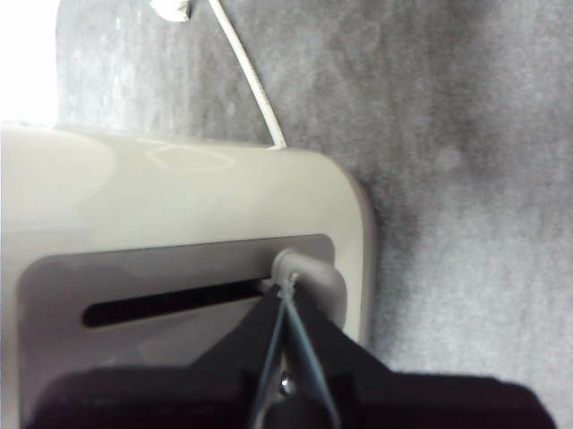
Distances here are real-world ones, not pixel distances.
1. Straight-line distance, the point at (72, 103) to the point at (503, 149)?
The 3D distance between the point at (72, 103) and the point at (503, 149) comes to 28.8 inches.
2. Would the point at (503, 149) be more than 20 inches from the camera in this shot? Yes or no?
no
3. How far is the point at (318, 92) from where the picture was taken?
The range from the camera to the point at (318, 92) is 9.5 inches.
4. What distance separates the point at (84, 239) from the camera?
In camera coordinates, the point at (84, 239) has a depth of 4.4 inches.
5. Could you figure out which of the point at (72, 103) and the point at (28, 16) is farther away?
Given the point at (72, 103) and the point at (28, 16), the farther one from the lens is the point at (28, 16).
